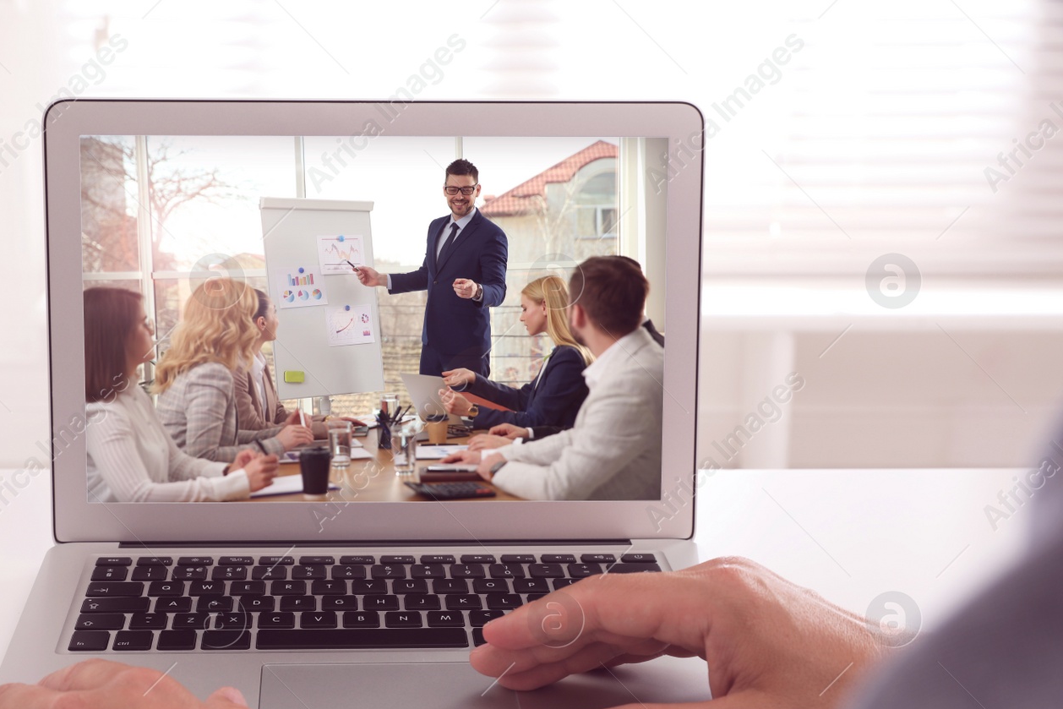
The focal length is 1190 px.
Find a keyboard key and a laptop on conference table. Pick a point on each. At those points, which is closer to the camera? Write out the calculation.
Keyboard key: at (362, 638), depth: about 52.3 cm
Laptop on conference table: at (355, 557), depth: about 59.4 cm
Compare the depths: 52.3 < 59.4
Closer to the camera: keyboard key
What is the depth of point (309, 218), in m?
0.60
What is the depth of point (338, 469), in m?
0.62
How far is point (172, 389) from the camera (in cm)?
60.5
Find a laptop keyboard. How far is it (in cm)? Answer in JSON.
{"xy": [319, 601], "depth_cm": 55.0}
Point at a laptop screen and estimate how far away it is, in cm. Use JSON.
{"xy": [375, 313], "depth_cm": 61.1}
